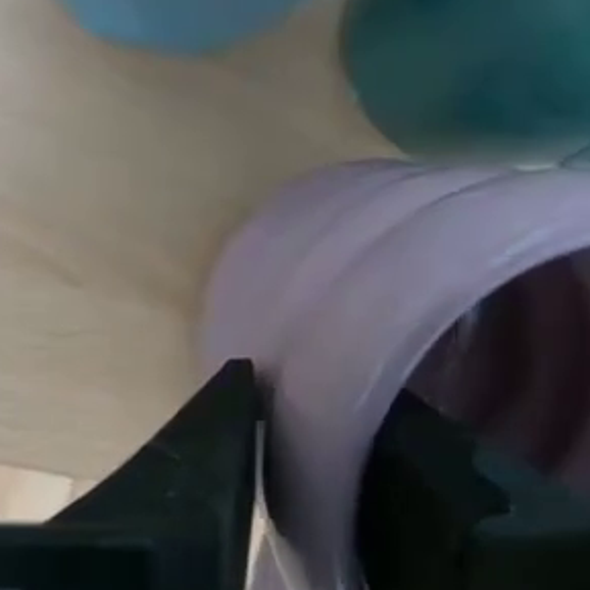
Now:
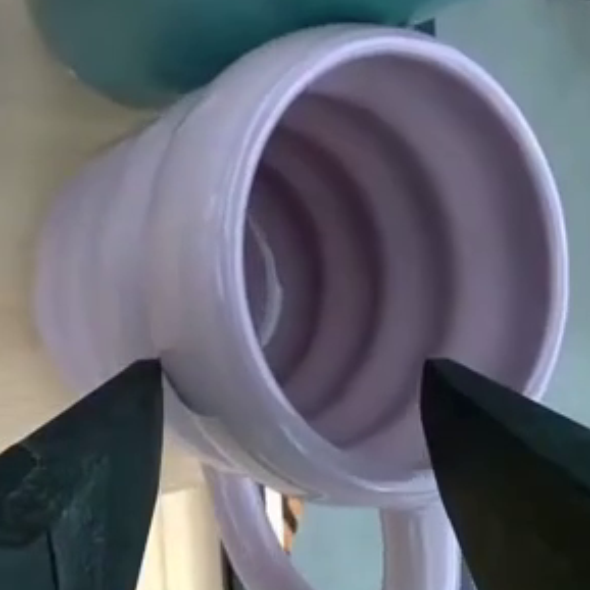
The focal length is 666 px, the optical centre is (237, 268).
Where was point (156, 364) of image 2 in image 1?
on the gripper
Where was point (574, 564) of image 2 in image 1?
on the gripper
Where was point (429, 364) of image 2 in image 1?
on the gripper
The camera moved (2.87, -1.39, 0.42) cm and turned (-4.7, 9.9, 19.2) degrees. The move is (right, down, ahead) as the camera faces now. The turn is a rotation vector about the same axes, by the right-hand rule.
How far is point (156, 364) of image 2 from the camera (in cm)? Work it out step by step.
In image 1: it moves with the camera, so can't triangulate
Depth ≈ 10.1 cm
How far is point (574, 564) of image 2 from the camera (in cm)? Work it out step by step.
In image 1: it moves with the camera, so can't triangulate
Depth ≈ 6.7 cm
